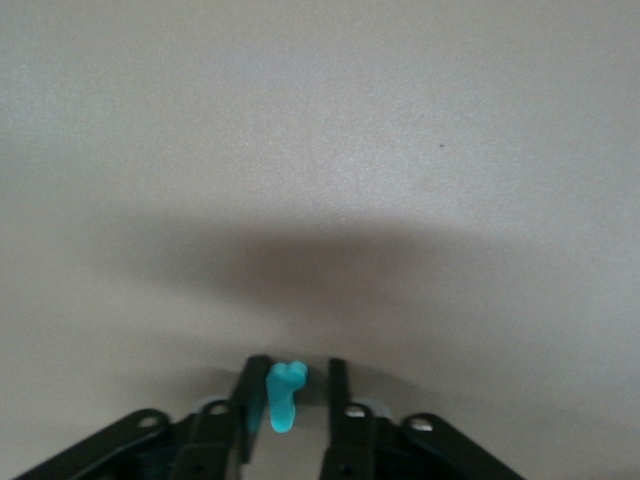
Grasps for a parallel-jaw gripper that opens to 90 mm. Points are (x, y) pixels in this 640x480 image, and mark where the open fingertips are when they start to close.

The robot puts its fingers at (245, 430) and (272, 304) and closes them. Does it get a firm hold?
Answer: No

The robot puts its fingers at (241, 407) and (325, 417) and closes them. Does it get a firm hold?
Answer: Yes

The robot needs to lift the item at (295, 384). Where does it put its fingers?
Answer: [[273, 454], [298, 329]]

